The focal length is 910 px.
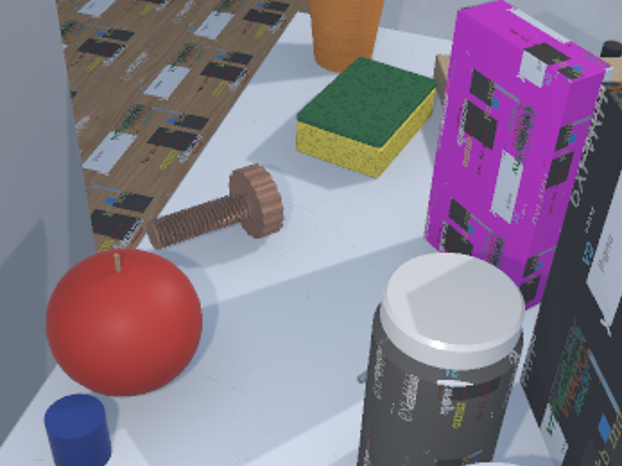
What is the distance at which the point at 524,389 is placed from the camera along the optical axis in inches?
20.51

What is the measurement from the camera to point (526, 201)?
1.721 ft

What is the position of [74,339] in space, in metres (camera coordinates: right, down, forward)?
(-0.118, 0.054, 0.470)

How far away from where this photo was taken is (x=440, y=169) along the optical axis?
587 mm

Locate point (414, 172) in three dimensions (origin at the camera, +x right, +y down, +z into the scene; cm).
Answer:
(7.9, -4.6, 69.2)

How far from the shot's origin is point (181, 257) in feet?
1.989

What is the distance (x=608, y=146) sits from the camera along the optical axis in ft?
1.309

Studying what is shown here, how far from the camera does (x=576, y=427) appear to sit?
448mm

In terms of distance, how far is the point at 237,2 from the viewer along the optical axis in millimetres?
2506

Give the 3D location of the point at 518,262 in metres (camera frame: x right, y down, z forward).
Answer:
(0.127, 0.018, 0.548)

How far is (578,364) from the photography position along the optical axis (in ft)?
1.452

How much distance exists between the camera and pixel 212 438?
0.491 meters
